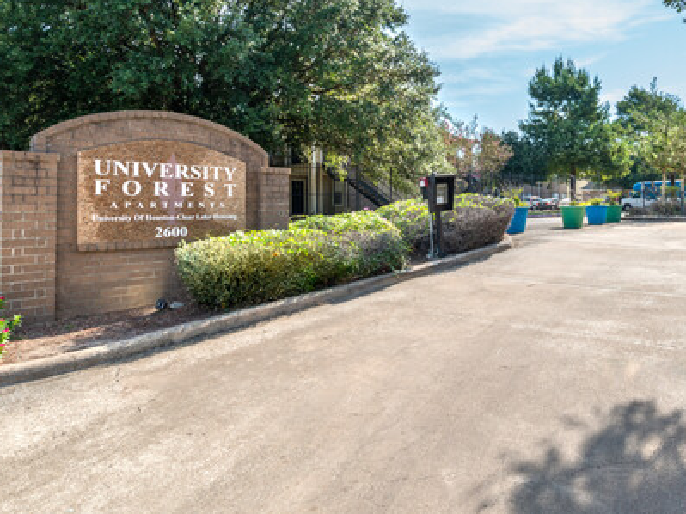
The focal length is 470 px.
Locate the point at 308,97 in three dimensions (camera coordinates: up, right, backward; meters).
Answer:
(4.73, -0.92, -13.81)

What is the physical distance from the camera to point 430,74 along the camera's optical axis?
1625 cm

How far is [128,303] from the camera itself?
22.9 ft

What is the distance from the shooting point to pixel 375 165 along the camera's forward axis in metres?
18.0

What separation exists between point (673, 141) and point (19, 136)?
26.3 m

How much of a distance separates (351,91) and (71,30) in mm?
7622

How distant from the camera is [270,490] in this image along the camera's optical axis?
9.18 ft

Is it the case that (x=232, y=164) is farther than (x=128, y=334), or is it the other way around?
(x=232, y=164)

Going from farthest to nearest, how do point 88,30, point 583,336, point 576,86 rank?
1. point 576,86
2. point 88,30
3. point 583,336

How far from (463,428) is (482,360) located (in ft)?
4.14

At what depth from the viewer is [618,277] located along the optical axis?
7359 mm

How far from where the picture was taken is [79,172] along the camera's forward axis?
646 cm

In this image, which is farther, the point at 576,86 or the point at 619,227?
the point at 576,86

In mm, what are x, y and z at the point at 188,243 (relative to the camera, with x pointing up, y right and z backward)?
(244, -2154, -7345)

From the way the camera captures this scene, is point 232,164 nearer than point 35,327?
No

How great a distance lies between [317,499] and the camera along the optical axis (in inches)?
105

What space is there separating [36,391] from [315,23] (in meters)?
11.7

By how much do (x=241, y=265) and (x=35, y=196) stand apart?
2422mm

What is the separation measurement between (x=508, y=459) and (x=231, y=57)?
11.3m

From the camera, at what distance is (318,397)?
12.8ft

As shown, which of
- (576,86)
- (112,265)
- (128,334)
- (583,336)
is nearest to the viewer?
(583,336)

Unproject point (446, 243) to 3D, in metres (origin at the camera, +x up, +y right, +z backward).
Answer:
(0.32, 2.30, -10.07)

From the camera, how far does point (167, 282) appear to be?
23.7 feet
